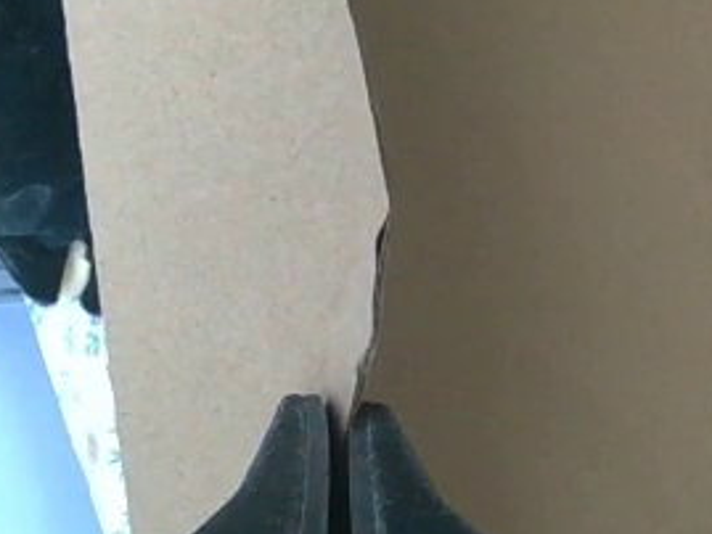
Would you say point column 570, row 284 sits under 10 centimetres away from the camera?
no
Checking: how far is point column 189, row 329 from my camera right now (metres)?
0.168 metres
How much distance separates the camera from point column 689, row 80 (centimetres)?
27.5 centimetres
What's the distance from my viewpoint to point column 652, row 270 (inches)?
10.4 inches
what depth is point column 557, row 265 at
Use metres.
0.251 metres
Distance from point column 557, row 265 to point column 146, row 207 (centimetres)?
10.9 centimetres
